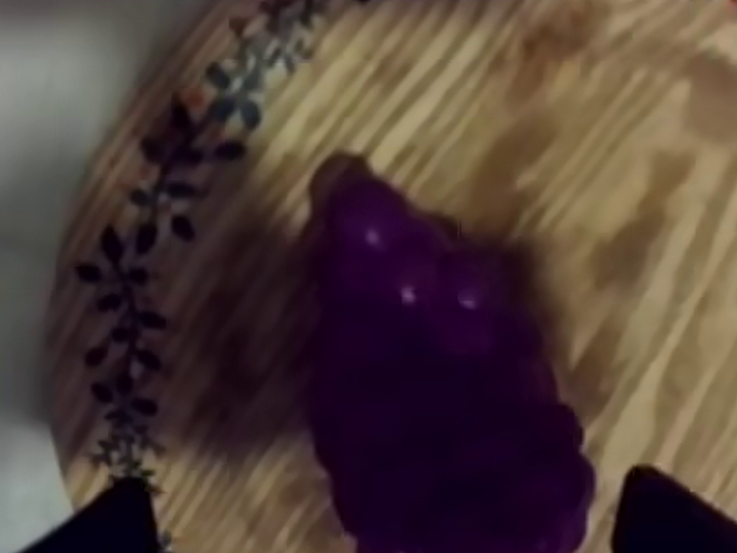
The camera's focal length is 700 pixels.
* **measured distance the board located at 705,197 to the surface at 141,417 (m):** 0.18
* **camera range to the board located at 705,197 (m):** 0.19
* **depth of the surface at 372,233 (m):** 0.18
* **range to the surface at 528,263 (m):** 0.19
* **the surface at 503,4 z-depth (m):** 0.18
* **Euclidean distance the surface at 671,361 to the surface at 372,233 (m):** 0.10
